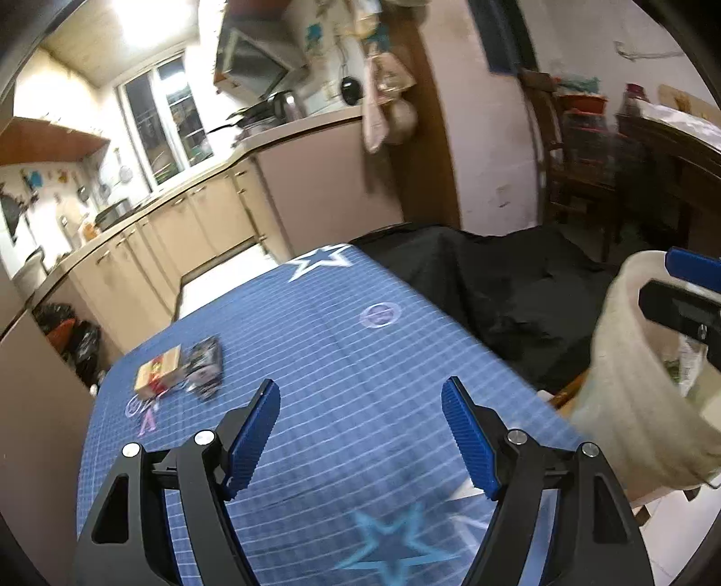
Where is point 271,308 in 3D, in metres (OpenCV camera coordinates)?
(-0.125, 0.004, 0.379)

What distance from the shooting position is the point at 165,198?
1.75 metres

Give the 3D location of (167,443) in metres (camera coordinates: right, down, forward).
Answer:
(-0.215, 0.154, 0.225)

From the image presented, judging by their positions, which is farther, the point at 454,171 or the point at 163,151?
the point at 163,151

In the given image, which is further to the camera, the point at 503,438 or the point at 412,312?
the point at 412,312

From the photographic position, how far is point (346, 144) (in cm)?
89.0

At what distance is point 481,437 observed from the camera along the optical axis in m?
0.07

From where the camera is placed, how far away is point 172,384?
29.5 cm

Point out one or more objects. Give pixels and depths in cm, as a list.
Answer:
- yellow-red packet (157,372): 29.4 cm
- dark crumpled wrapper (205,367): 28.3 cm
- blue star-patterned table (342,360): 26.8 cm

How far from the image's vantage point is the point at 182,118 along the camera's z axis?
1.84m

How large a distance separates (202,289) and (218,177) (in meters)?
0.94

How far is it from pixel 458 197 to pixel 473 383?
85.0 centimetres

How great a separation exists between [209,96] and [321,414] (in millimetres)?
2985

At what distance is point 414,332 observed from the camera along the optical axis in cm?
27.3

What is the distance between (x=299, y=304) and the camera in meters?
0.37

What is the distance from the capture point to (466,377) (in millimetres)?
215

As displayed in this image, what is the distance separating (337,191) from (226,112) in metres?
2.12

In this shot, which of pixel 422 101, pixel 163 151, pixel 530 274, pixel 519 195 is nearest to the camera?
pixel 422 101
